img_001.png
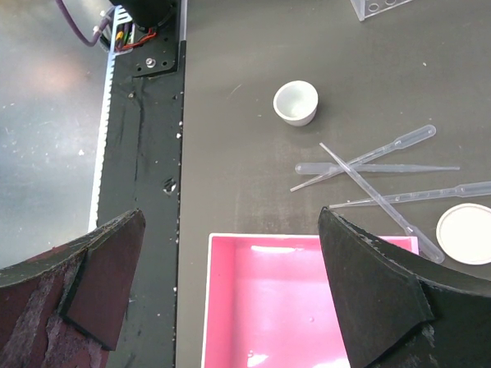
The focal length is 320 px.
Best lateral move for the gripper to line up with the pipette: right.
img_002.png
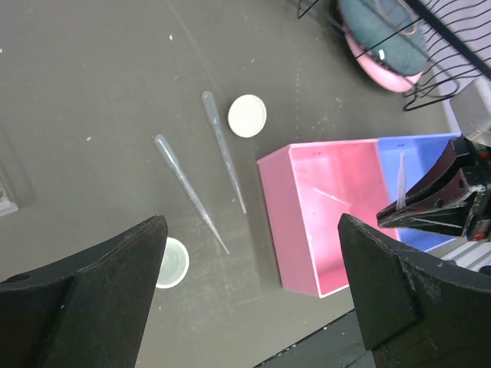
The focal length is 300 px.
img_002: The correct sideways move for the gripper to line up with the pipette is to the left.
